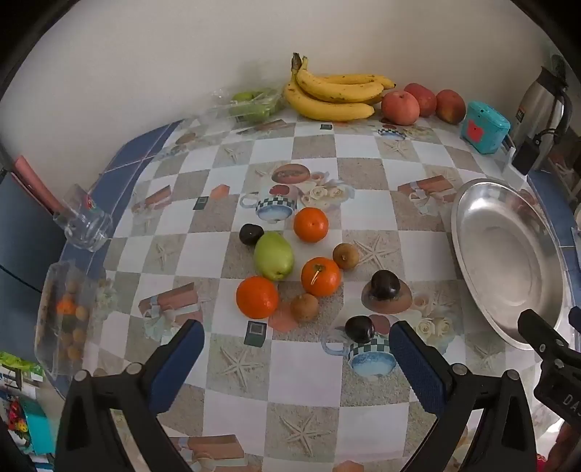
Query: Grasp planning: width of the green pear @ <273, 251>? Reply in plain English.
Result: To grasp the green pear @ <273, 251>, the gripper must open about 1.7 inches.
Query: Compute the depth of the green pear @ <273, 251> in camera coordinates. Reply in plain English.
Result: The green pear @ <273, 251> is at a depth of 8.3 inches.
